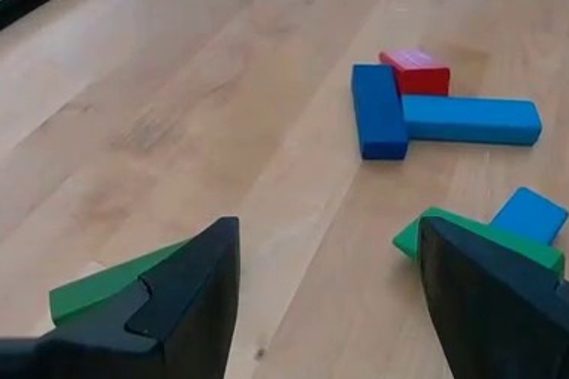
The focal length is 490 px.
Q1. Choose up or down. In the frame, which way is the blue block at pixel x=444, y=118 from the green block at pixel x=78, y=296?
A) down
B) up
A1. B)

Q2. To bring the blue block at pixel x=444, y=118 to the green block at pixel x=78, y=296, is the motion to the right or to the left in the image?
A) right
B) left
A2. B)

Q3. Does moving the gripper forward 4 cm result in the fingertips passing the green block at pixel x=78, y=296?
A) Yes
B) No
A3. B)

